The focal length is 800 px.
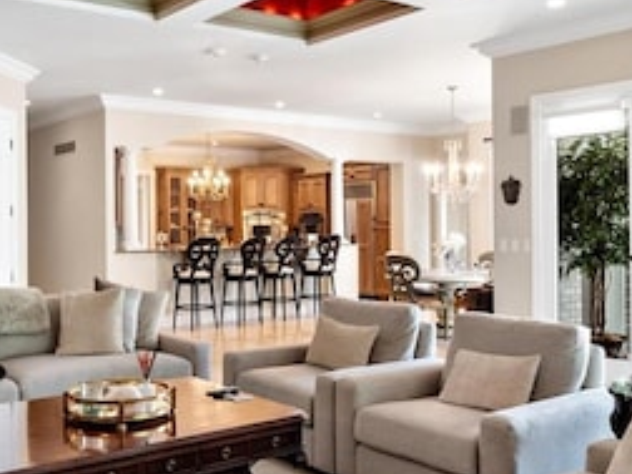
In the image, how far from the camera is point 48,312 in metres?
5.05

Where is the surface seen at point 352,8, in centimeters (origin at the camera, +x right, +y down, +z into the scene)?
(26, -176, 612)

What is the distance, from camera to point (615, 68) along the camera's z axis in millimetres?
5937

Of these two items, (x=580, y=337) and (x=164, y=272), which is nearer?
(x=580, y=337)

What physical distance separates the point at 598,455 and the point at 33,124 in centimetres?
951

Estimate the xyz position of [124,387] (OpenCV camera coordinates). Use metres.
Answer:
(-0.80, 0.62, 3.25)

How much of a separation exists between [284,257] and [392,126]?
2.77 m

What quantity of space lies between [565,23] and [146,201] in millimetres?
8375

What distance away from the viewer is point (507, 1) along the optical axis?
547cm

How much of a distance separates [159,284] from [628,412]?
705 cm

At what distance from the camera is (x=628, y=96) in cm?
586

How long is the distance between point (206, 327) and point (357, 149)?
343 cm

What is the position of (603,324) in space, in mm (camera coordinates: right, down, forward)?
(2135, 650, 6201)

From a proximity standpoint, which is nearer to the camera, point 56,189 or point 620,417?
point 620,417

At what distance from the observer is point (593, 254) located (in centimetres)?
621

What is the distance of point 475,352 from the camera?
3.88m

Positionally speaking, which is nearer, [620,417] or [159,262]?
[620,417]

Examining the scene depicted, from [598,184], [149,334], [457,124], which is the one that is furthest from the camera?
[457,124]

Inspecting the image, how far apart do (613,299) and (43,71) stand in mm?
5353

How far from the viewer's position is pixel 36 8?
208 inches

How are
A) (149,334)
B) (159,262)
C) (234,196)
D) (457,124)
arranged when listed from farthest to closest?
(234,196) → (457,124) → (159,262) → (149,334)

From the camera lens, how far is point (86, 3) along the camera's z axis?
5.31 metres

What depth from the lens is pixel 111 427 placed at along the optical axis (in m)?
3.04
